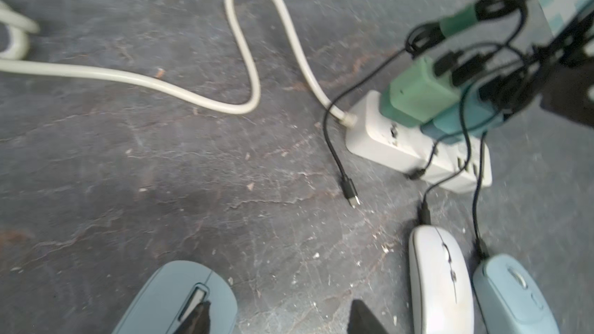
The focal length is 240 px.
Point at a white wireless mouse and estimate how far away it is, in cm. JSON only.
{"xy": [439, 271], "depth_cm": 20.0}
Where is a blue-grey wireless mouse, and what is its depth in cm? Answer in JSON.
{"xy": [523, 329], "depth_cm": 20.7}
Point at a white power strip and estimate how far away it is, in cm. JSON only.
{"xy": [394, 145], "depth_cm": 20.9}
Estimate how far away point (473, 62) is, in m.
0.162
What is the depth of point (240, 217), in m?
0.180
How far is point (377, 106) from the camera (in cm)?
21.3
